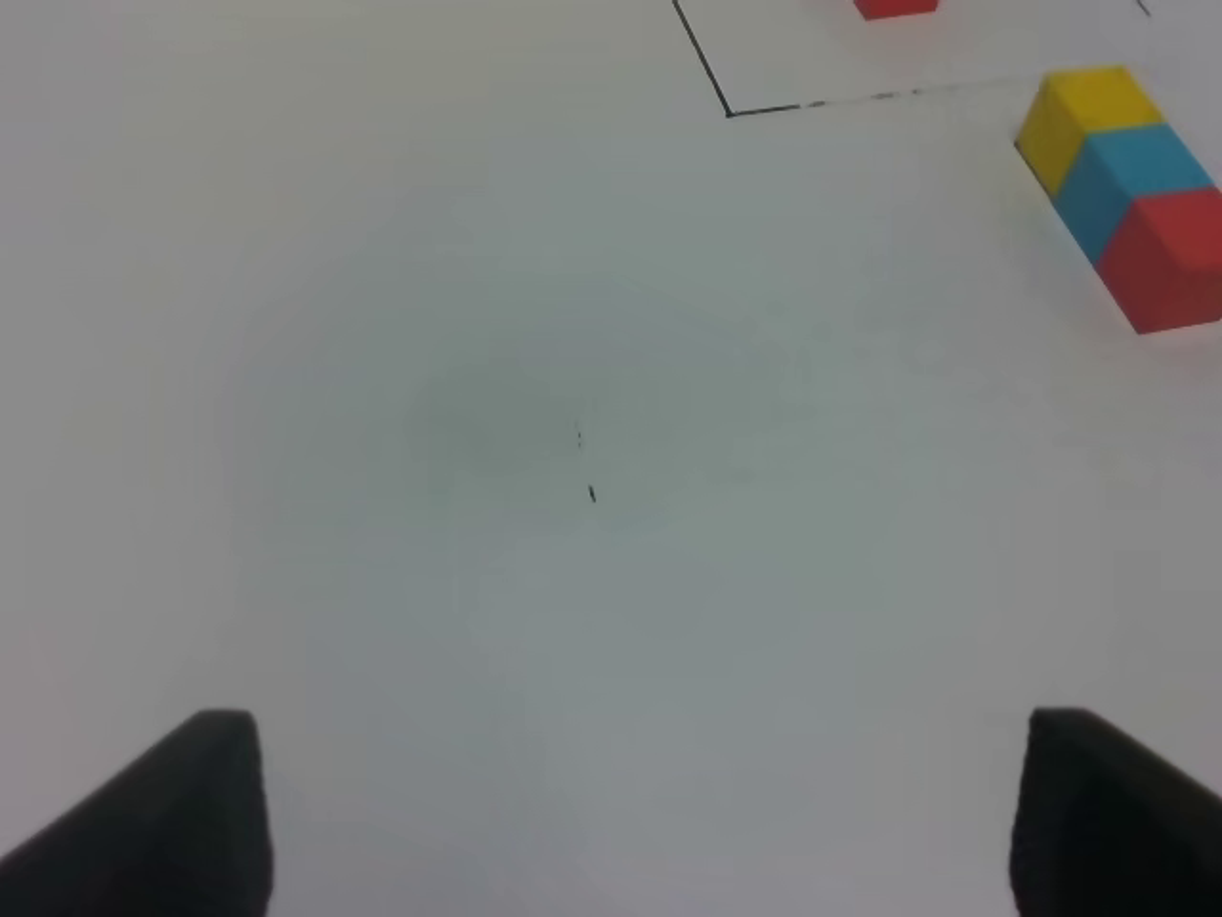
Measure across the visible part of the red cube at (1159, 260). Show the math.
True size ≈ 5.2 cm
Edge pixels: (1159, 195), (1159, 329)
Apparent size = 329 − 195 = 134 px
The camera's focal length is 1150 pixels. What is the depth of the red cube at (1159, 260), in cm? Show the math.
Depth = focal length × true size ÷ apparent size = 1150 × 5.2 ÷ 134 = 44.6 cm
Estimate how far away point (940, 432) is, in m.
0.434
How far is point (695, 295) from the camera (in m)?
0.466
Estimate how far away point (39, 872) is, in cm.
8.7
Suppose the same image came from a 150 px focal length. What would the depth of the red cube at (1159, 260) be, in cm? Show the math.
Depth = focal length × true size ÷ apparent size = 150 × 5.2 ÷ 134 = 5.8 cm
